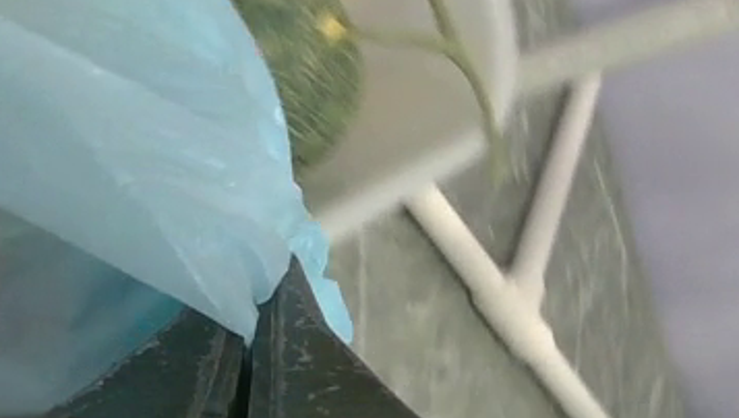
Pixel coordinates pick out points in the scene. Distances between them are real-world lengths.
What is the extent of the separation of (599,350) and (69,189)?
0.739 m

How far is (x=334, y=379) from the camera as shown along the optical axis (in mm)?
91

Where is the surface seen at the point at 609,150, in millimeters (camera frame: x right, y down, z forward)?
(244, -61, 933)

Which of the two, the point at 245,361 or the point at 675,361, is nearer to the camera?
the point at 245,361

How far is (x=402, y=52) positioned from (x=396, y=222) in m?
0.158

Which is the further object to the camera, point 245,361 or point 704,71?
point 704,71

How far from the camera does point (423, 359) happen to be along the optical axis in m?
0.616

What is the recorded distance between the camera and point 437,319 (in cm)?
63.6

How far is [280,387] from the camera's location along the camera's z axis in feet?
0.288

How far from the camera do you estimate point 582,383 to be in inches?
28.41

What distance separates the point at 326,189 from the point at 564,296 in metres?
0.404

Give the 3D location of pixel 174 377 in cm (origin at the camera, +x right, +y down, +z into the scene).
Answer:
(-2.0, 1.7, 8.9)

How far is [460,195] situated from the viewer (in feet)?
2.266

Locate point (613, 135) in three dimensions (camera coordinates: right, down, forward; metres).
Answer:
(0.254, -0.078, 0.956)

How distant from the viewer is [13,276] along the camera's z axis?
14.5cm

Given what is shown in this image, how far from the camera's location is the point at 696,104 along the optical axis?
90.3 cm

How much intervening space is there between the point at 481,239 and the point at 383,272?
12.8 centimetres

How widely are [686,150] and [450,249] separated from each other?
394 millimetres

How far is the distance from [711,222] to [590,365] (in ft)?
0.733

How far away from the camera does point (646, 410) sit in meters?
0.864
